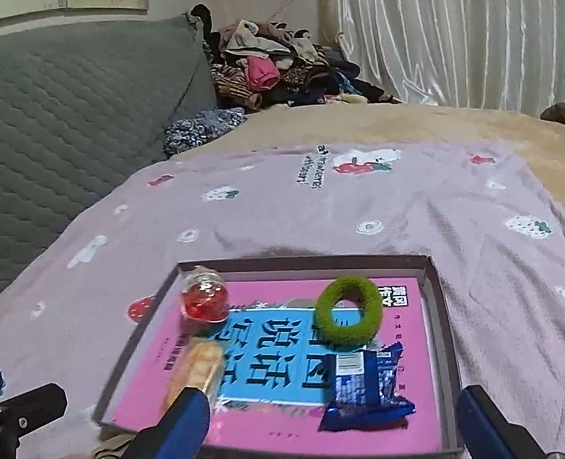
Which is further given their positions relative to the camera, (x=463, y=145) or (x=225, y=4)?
(x=225, y=4)

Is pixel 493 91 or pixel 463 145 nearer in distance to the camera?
pixel 463 145

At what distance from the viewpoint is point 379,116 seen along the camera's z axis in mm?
1183

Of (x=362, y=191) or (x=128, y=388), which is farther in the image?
(x=362, y=191)

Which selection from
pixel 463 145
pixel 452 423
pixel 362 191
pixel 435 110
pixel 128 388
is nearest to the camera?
pixel 452 423

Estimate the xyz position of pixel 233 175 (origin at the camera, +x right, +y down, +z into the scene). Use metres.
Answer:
(-0.106, -0.118, 0.745)

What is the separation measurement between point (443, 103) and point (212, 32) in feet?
5.10

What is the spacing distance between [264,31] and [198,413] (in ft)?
6.99

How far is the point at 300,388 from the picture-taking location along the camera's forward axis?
272 millimetres

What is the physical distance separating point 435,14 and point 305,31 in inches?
34.69

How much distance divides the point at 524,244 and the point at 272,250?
0.33m

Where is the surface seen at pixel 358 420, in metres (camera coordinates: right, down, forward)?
(0.054, 0.140, 0.226)

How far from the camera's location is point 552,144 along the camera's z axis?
81.7cm

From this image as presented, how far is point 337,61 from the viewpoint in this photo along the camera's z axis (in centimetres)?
201.2

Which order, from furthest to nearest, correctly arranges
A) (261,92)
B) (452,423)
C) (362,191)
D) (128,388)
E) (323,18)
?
(323,18)
(261,92)
(362,191)
(128,388)
(452,423)

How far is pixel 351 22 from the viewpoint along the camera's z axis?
211.9 cm

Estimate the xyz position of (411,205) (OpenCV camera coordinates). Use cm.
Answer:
(19.0, -4.0, 50.0)

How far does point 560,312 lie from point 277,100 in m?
1.65

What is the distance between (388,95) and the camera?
1.99 metres

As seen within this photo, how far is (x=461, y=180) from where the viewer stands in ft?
1.88

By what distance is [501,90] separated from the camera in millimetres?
2076

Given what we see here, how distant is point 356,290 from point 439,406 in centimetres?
15.0

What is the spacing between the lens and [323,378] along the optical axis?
0.28 m
